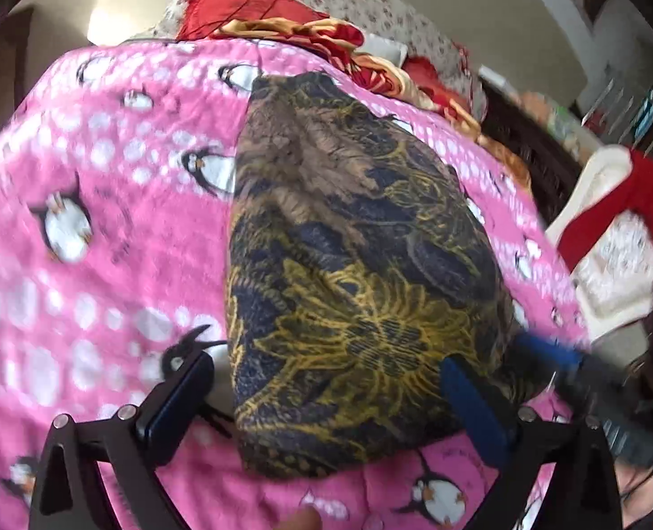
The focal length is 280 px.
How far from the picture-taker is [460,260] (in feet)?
0.54

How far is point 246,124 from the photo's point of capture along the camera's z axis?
18.5 cm

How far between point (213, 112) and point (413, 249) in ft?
0.66

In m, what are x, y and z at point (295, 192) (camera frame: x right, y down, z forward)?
(-0.017, -0.039, 0.144)

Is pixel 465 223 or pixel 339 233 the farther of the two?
pixel 465 223

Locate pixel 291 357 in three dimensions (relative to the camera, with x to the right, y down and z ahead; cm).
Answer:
(-1.2, 3.2, 9.1)

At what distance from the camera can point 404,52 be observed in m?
0.72

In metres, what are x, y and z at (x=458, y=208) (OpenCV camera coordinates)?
(0.105, -0.046, 0.199)

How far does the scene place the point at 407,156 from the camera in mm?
225

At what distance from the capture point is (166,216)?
134mm

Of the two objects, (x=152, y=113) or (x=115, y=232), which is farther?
(x=152, y=113)

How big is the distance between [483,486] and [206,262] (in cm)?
21.9

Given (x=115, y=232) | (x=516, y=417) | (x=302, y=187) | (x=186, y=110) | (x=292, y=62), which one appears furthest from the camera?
(x=292, y=62)

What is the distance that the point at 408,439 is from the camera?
8.8 cm

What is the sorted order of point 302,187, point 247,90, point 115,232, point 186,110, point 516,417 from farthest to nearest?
1. point 247,90
2. point 186,110
3. point 302,187
4. point 115,232
5. point 516,417

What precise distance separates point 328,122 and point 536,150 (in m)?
1.25

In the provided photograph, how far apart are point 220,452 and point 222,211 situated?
130 mm

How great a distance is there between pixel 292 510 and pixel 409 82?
52.9cm

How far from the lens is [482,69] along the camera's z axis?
109.0cm

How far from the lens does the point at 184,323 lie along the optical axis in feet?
0.36

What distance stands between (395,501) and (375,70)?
0.51 metres

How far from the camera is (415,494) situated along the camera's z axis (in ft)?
0.33
